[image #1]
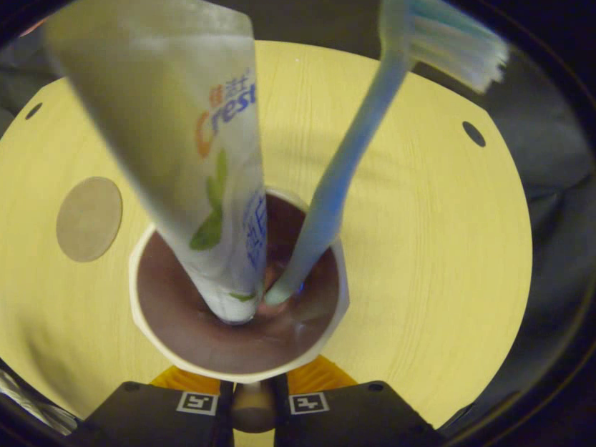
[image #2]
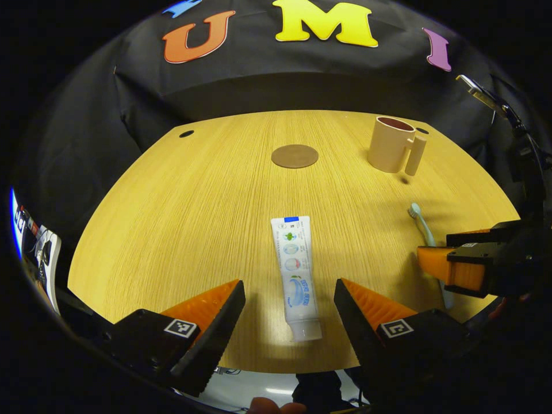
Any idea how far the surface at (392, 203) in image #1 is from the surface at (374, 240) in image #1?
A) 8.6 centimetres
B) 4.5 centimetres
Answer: B
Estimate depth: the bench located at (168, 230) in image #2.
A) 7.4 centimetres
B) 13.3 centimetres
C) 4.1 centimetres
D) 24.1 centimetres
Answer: D
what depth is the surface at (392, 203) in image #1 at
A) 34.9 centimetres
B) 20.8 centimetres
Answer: B
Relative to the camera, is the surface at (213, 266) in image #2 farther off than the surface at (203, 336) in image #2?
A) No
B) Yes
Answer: B
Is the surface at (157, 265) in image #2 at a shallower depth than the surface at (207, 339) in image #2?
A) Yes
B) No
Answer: B
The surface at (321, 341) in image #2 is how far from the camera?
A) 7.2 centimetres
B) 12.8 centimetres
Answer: B
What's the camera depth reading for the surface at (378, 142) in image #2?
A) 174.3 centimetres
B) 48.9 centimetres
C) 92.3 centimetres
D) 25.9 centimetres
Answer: D
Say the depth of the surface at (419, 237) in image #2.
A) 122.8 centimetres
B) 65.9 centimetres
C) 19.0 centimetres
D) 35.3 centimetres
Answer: C
